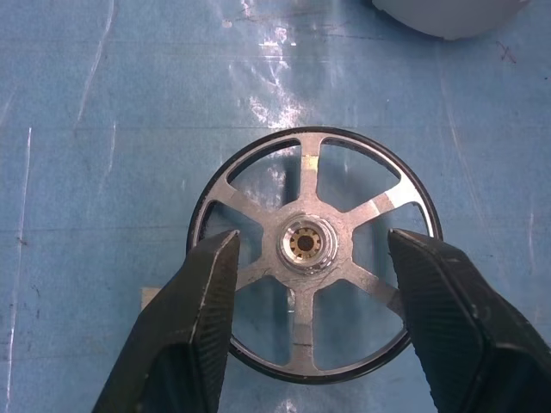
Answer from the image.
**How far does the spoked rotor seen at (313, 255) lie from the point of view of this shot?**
4 in.

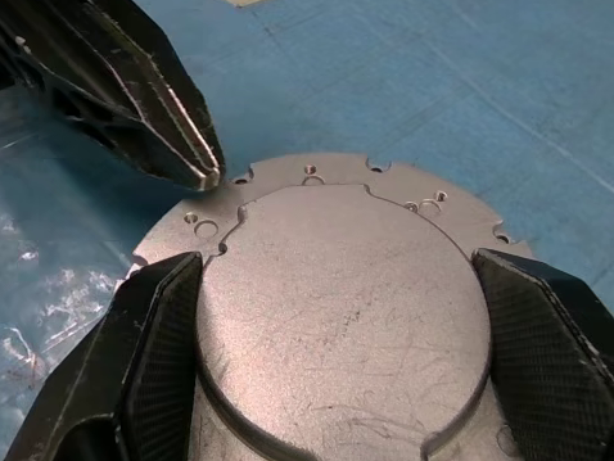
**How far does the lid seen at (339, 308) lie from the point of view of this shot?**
4 in.

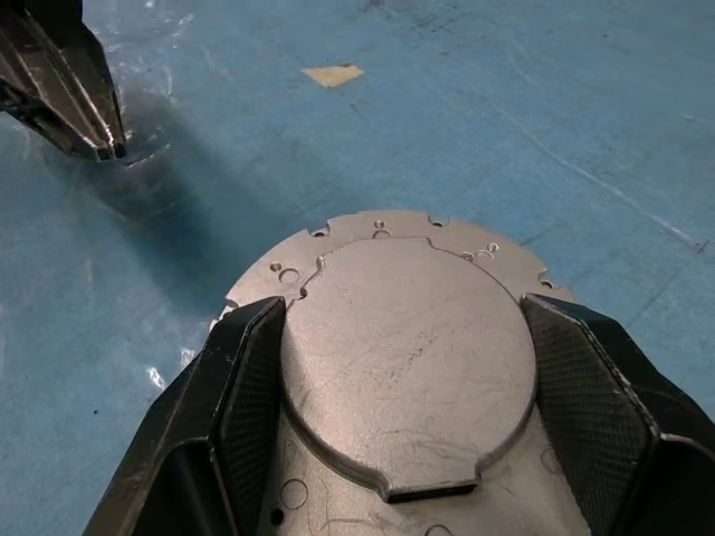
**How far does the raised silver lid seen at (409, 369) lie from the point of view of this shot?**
3 in.

